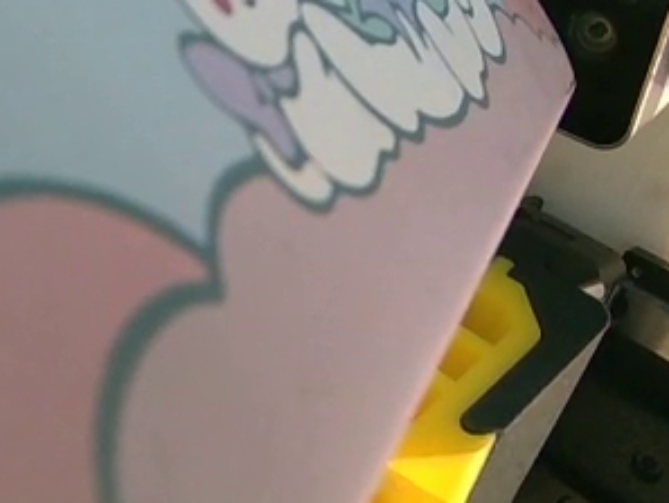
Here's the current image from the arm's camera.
- Which of the point at (546, 501) or the point at (604, 30) is the shorter distance from the camera?
= point at (604, 30)
- Which of the point at (519, 296) or the point at (458, 443) is the shorter distance from the camera?
= point at (458, 443)
- Which of the point at (631, 208) or the point at (618, 16) is the shorter distance from the camera?
= point at (618, 16)
- Where along the depth axis is the point at (539, 427), counting from the camera, in centimeters?
= 14.9
